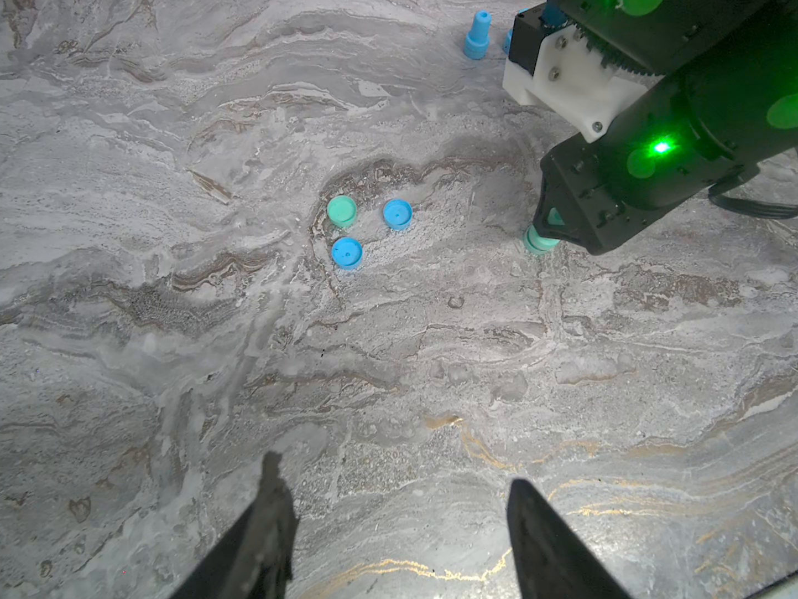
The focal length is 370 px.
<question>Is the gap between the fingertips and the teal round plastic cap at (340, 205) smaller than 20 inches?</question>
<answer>Yes</answer>
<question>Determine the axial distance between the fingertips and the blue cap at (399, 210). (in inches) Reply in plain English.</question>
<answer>About 10.7 inches, forward only.</answer>
